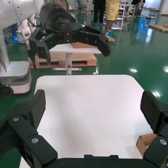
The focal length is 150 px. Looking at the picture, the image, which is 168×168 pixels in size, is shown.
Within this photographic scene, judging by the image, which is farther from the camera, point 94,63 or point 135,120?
point 94,63

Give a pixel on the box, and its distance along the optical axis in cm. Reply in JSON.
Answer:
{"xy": [145, 141], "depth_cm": 49.7}

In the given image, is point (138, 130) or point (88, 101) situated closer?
point (138, 130)

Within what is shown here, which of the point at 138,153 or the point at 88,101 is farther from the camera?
the point at 88,101

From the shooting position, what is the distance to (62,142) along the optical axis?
0.53 meters

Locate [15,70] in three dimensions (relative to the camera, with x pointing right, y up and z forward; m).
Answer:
(-0.859, 0.168, 1.908)

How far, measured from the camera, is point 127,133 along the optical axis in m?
0.56

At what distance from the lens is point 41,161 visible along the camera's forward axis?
69mm

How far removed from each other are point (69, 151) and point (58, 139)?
62 millimetres

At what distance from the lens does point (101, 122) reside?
1.987 ft

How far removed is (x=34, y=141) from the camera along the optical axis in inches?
3.17

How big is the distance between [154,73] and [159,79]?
0.650 feet

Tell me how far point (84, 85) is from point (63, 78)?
5.70 inches

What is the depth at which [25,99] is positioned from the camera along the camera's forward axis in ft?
6.04

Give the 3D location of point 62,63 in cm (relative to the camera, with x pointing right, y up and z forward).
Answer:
(-35.1, 33.9, 254.1)

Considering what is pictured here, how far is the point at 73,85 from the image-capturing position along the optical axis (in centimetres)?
83.3

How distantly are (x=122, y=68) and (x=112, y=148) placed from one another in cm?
226.7

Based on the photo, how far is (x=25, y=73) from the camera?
1.85m
